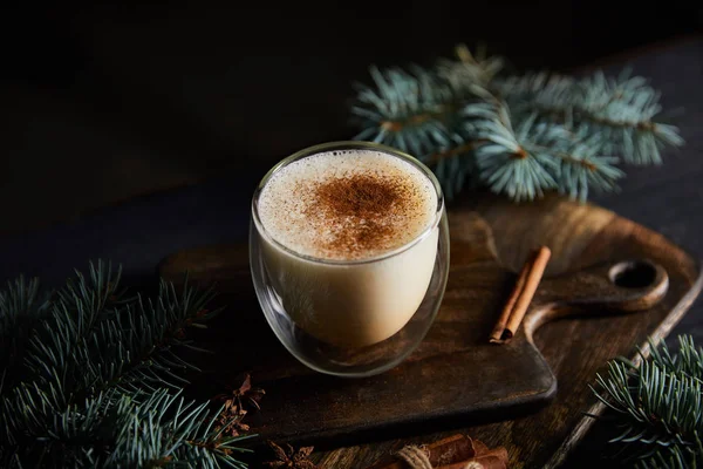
| range to the cinnamon stick at (520, 296) | 553 millimetres |
| the star anise at (238, 405) range from camera | 506 millimetres |
| closer to camera (the clear glass cup vs the surface at (519, 185)) | The clear glass cup |
| the glass rim camera distance | 534 millimetres |
| the glass of eggnog at (348, 255) vs the surface at (588, 301) nearer | The glass of eggnog at (348, 255) |
| proximity winner the surface at (620, 340) vs the surface at (684, 192) | The surface at (620, 340) |
